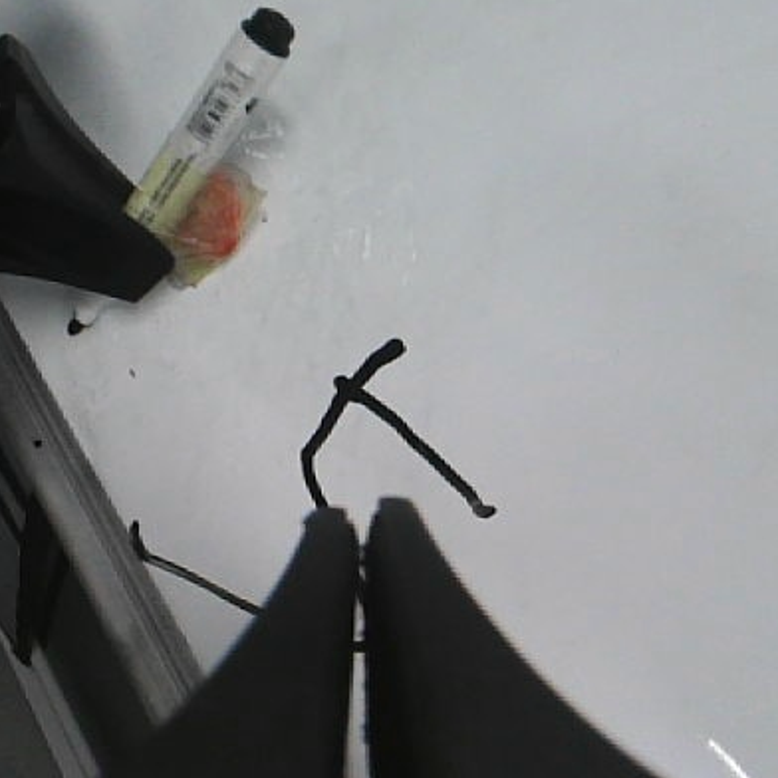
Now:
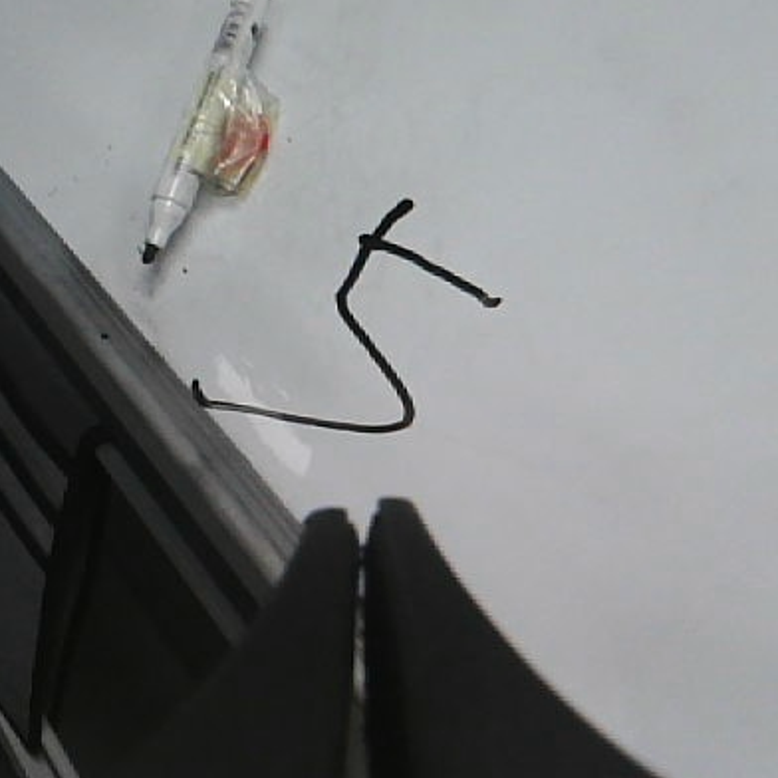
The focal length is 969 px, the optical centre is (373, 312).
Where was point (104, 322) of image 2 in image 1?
[38, 423]
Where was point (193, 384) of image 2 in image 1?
[133, 526]
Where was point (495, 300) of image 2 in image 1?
[488, 509]
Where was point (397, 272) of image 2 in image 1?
[376, 439]
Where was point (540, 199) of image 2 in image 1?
[559, 382]
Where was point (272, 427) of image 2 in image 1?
[215, 606]
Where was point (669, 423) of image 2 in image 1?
[675, 736]
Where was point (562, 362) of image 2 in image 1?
[557, 616]
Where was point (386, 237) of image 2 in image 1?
[367, 386]
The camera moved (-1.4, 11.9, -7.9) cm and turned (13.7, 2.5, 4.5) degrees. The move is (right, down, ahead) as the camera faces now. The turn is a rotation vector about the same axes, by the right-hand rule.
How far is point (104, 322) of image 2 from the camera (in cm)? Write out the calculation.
In image 1: (38, 423)
Lens distortion: small
Corrected for the turn = (38, 423) rotated by (-13.7, -2.5, -4.5) degrees = (-13, 704)
Parallax in y = 704 - 322 = 382 px
Pixels from centre = 704 - 312 = 392 px
Depth = (focal length × move down - pixels from centre × move ahead) / parallax = (969 × 11.9 - 392 × (-7.9)) / 382 = (11531.1 - (-3096.8)) / 382 = 14627.9 / 382 = 38.3 cm
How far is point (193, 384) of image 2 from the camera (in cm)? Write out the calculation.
In image 1: (133, 526)
Lens distortion: small
Corrected for the turn = (133, 526) rotated by (-13.7, -2.5, -4.5) degrees = (92, 815)
Parallax in y = 815 - 384 = 431 px
Pixels from centre = 815 - 312 = 503 px
Depth = (focal length × move down - pixels from centre × move ahead) / parallax = (969 × 11.9 - 503 × (-7.9)) / 431 = (11531.1 - (-3973.7)) / 431 = 15504.8 / 431 = 36.0 cm
